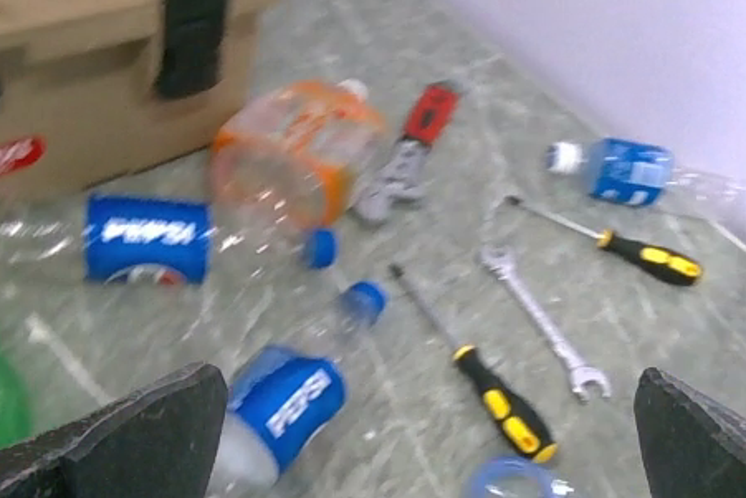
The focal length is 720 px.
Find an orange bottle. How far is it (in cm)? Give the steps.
Position in the image: (310, 126)
Edge pixels: (228, 122), (364, 164)
Span in the image = √((364 − 228)² + (164 − 122)²) = 142 px
Real span ≈ 11.2 cm
Distance from the camera = focal length × real span ÷ span in the image = 720 × 11.2 ÷ 142 = 56.8 cm
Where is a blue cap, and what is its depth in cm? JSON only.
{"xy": [320, 250], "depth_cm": 54.1}
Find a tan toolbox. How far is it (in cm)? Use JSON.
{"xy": [7, 35], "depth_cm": 37.0}
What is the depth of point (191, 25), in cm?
45.3
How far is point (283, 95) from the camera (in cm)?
60.9
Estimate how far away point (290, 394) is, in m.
0.435
